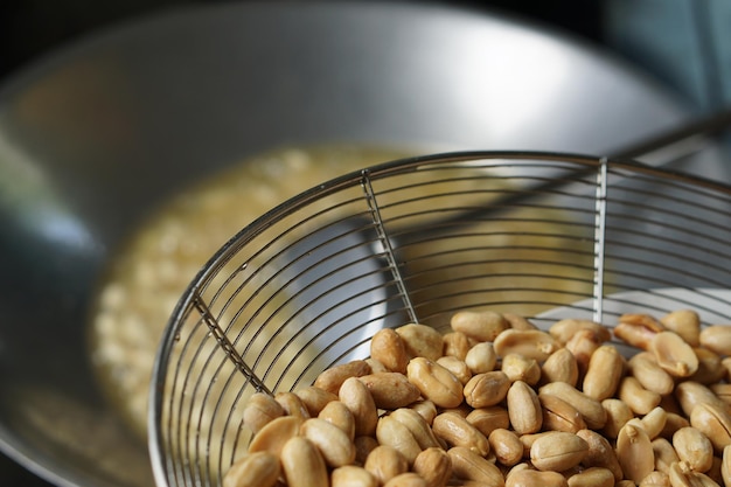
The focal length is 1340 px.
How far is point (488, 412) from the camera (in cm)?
32.2
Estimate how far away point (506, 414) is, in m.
0.324
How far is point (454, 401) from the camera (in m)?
0.321
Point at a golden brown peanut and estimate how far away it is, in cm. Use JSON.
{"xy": [578, 403], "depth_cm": 32.7}
